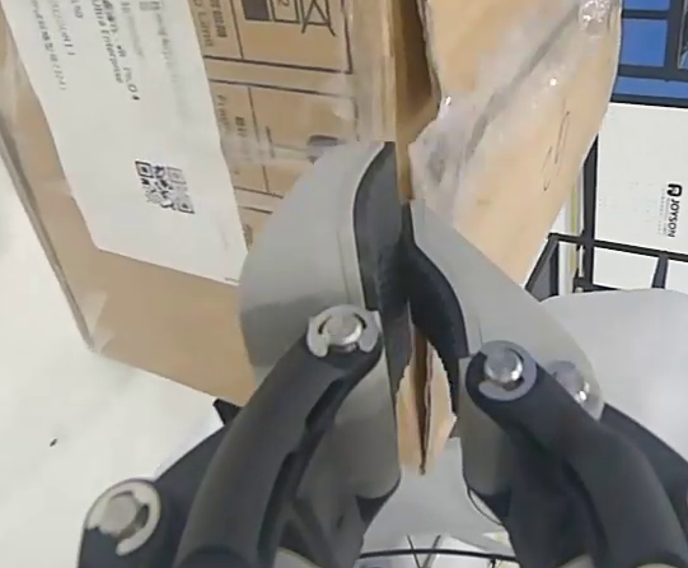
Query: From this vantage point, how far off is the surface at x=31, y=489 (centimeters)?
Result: That's 28.5 centimeters.
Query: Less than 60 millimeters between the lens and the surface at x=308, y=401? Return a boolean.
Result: false
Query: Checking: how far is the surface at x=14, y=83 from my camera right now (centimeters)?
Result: Close to 20.6 centimeters.
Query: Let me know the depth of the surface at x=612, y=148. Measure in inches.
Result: It's about 132.0 inches away.
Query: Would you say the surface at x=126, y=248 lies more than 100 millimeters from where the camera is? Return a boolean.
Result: true
